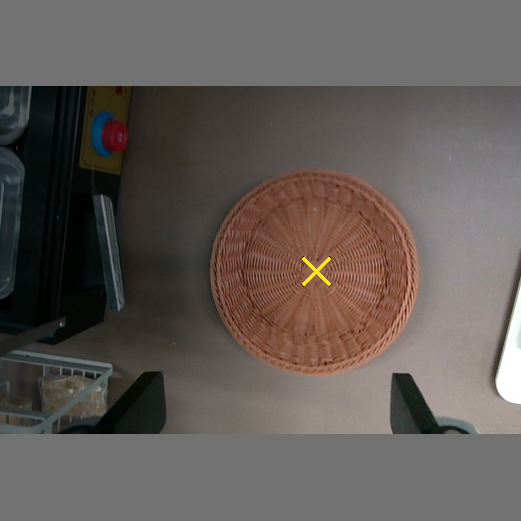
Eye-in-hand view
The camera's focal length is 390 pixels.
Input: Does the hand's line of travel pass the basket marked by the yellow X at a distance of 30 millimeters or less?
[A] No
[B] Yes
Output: [A]
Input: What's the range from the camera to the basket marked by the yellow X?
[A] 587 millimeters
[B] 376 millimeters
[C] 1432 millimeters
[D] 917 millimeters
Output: [A]
